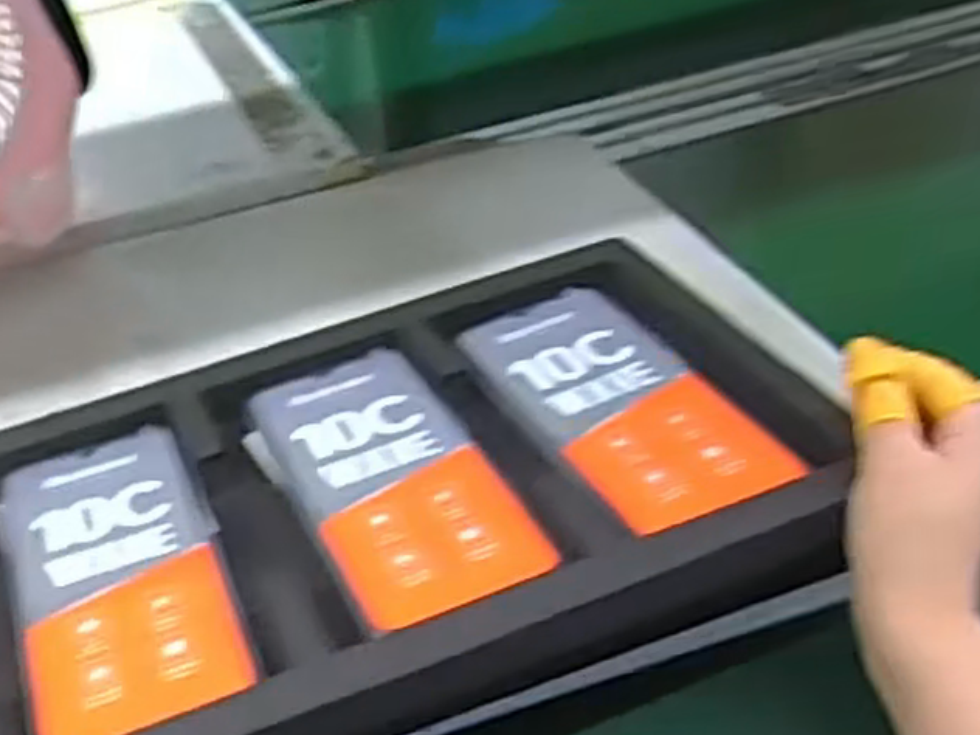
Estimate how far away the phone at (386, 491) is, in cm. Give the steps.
Edge pixels: (315, 373), (470, 604)
Real size across the view ≈ 11.6 cm
Size in pixels = √((470 - 315)² + (604 - 373)²) = 278 px
Focal length ≈ 1160 px
Distance = focal length × real size / size in pixels = 1160 × 11.6 / 278 = 48.4 cm
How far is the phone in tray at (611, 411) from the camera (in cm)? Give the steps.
Edge pixels: (458, 340), (806, 473)
Real size across the view ≈ 16.2 cm
Size in pixels = √((806 - 458)² + (473 - 340)²) = 373 px
Distance = focal length × real size / size in pixels = 1160 × 16.2 / 373 = 50.4 cm
